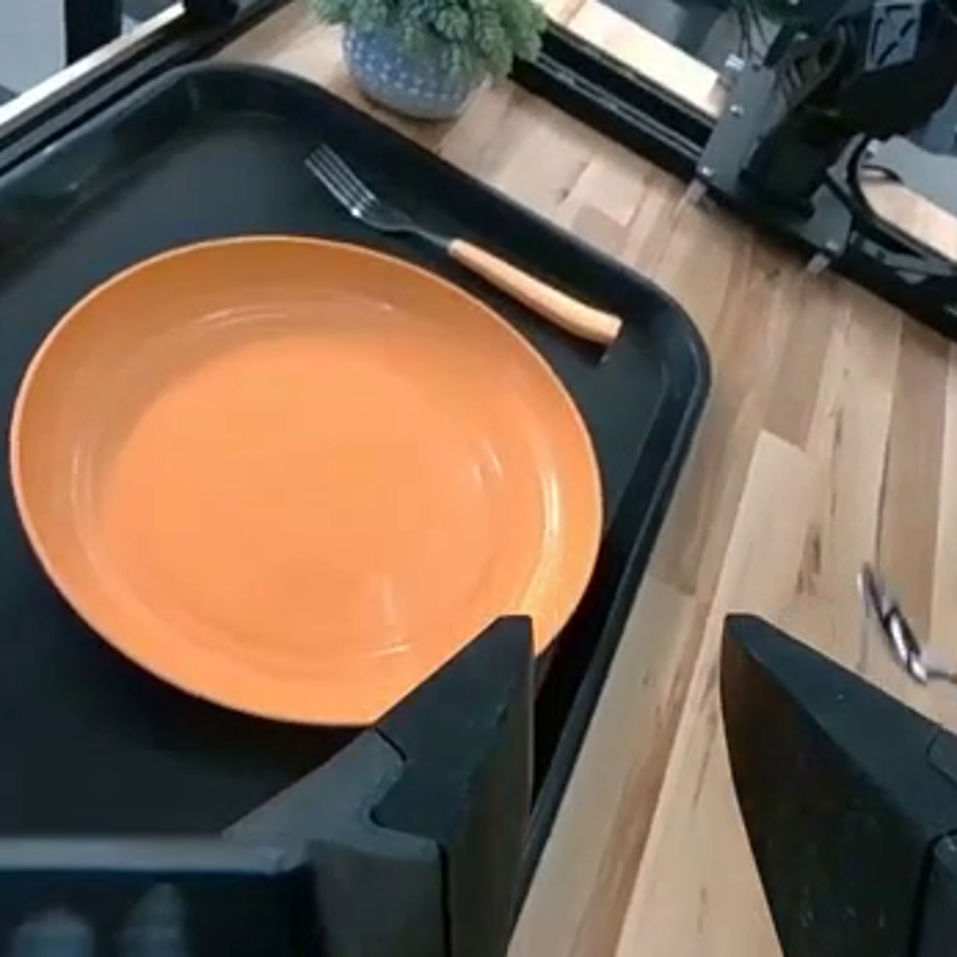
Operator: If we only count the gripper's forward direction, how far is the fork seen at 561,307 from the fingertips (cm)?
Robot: Approximately 44.1 cm
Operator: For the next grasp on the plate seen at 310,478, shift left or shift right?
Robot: Left
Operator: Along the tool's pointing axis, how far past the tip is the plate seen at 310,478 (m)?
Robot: Approximately 0.292 m
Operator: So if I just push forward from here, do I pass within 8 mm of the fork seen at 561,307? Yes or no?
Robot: No
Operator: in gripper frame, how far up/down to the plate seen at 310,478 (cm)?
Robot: 7.3 cm down
